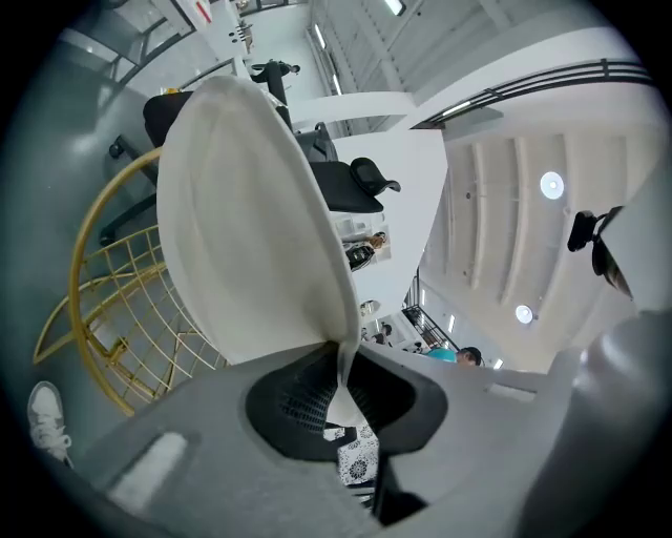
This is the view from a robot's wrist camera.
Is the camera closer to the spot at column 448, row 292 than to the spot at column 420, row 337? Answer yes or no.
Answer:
no
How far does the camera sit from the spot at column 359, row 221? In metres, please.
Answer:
2.59 m
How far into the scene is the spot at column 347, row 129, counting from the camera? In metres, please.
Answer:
3.92 m
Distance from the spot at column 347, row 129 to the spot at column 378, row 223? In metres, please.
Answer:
3.62 m
